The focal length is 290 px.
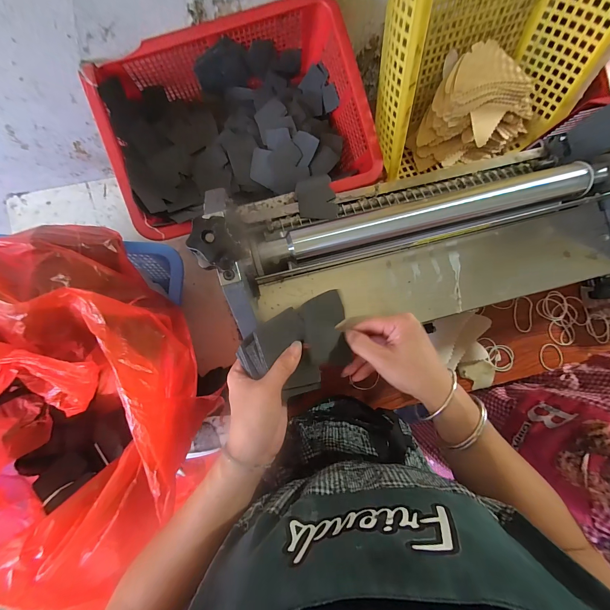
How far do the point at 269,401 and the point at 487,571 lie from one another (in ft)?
0.607

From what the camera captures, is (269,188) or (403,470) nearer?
(403,470)

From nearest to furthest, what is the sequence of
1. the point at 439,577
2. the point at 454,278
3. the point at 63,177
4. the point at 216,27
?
the point at 439,577, the point at 454,278, the point at 216,27, the point at 63,177

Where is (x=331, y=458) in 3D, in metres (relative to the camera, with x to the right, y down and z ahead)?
(0.032, 0.187, 0.357)

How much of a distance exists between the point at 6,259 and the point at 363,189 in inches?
18.29

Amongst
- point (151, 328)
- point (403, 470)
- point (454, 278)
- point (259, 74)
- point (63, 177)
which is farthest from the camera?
point (63, 177)

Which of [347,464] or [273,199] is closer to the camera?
[347,464]

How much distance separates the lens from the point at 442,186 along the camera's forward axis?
42.6cm

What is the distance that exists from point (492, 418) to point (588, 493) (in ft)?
0.615

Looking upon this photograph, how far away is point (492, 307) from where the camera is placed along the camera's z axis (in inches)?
23.25

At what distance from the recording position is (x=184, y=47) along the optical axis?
0.447 metres

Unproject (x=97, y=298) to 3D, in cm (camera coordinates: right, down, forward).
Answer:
(-20.7, -0.6, 29.0)

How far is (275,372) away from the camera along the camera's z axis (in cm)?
28.3

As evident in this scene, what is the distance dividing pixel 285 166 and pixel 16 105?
43.6 cm

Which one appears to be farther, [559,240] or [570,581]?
[559,240]

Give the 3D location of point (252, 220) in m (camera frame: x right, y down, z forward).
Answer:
(-0.075, -0.119, 0.413)

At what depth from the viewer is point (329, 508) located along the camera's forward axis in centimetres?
22.1

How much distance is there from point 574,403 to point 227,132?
729 millimetres

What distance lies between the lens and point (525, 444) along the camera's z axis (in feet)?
1.559

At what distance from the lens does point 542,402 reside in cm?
50.1

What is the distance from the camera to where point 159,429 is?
1.014ft

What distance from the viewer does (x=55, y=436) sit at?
387 millimetres

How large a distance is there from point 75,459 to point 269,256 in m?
0.374
